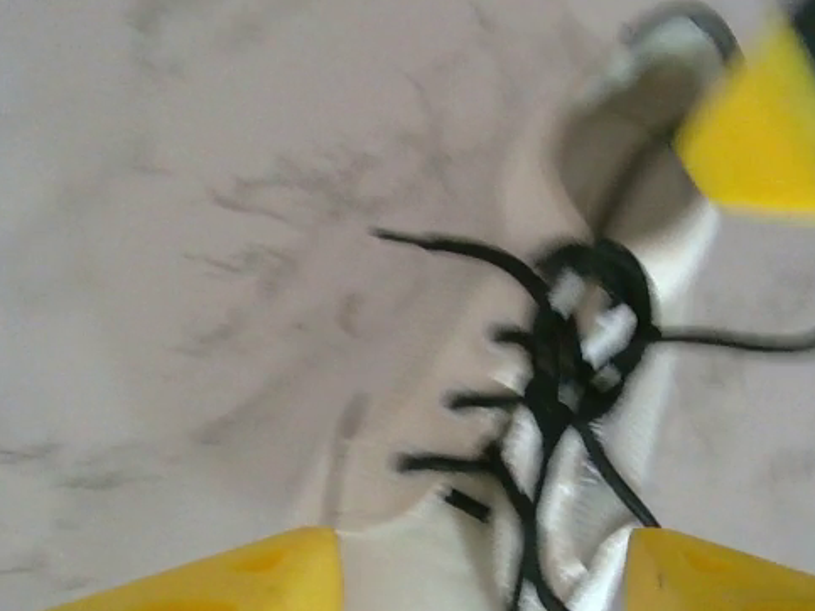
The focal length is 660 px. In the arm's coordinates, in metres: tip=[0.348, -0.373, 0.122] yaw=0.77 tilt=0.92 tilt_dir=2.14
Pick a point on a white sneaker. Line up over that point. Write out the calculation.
White sneaker: at (442, 579)
Where the gripper would land: (415, 582)
Gap right in the picture: about 0.006 m
Gap up in the picture: about 0.001 m
Picture right, in the arm's axes = (cos(yaw), sin(yaw)) = (cos(0.77), sin(0.77)) = (0.718, 0.696)
Picture up, in the arm's axes = (-sin(yaw), cos(yaw)) = (-0.696, 0.718)
Move = gap right * picture right + gap up * picture up = 0.006 * (0.718, 0.696) + 0.001 * (-0.696, 0.718) = (0.004, 0.005) m
Target = tip + move = (0.348, -0.373) + (0.004, 0.005) = (0.352, -0.368) m
Length of the move = sqrt(0.004^2 + 0.005^2) = 0.006 m
Lined up before moving (within 0.02 m)? 0.006 < 0.02, so yes
